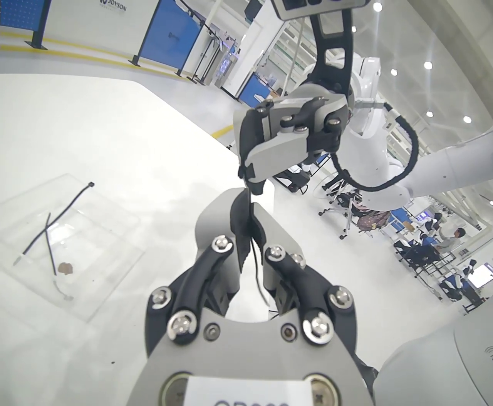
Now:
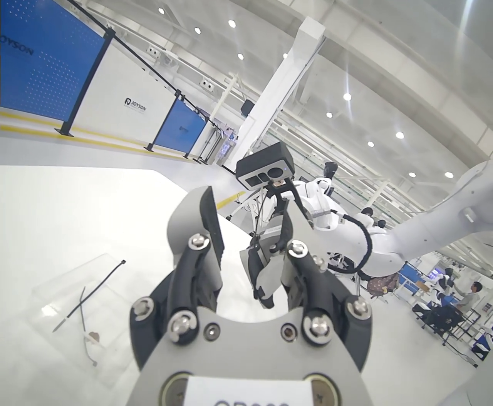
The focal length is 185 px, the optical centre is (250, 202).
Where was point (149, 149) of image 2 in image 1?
[135, 63]
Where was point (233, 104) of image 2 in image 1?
[236, 5]
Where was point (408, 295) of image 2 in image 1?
[392, 232]
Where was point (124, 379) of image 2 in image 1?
[104, 311]
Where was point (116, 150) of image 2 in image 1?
[95, 64]
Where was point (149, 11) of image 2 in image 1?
out of view
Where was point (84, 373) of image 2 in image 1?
[55, 308]
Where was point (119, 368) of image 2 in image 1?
[97, 300]
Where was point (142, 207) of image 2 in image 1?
[120, 124]
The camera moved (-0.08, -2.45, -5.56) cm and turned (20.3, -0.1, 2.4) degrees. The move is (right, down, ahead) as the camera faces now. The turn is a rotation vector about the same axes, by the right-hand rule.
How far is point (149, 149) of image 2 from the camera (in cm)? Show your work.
In image 1: (135, 63)
Lens distortion: too large to triangulate
Depth ≈ 310.1 cm
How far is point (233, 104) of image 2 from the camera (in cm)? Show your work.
In image 1: (236, 5)
Lens distortion: too large to triangulate
Depth ≈ 555.0 cm
